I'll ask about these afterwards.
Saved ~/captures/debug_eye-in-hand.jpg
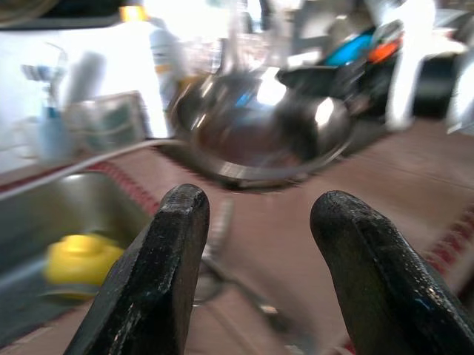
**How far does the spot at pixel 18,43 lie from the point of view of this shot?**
474 millimeters

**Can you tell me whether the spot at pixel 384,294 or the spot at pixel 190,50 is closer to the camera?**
the spot at pixel 384,294

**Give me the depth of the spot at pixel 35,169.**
502 millimeters

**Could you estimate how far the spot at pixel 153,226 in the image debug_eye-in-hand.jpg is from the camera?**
71 millimeters

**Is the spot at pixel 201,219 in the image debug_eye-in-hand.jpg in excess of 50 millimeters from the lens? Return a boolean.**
true

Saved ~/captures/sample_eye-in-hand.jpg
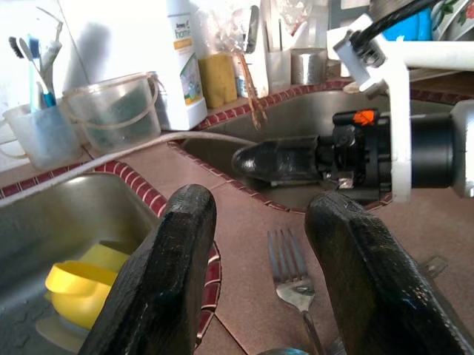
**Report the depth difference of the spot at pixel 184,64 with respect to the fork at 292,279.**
239 millimeters

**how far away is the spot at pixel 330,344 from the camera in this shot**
161 millimeters

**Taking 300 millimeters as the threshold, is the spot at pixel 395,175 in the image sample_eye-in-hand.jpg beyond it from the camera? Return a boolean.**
false

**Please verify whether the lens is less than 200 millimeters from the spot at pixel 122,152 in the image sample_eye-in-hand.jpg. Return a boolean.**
false

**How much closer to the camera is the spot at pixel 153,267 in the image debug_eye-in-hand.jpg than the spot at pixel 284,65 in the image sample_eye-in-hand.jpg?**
548 millimeters

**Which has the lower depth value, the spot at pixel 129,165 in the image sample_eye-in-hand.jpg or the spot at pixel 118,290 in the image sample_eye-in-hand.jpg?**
the spot at pixel 118,290 in the image sample_eye-in-hand.jpg

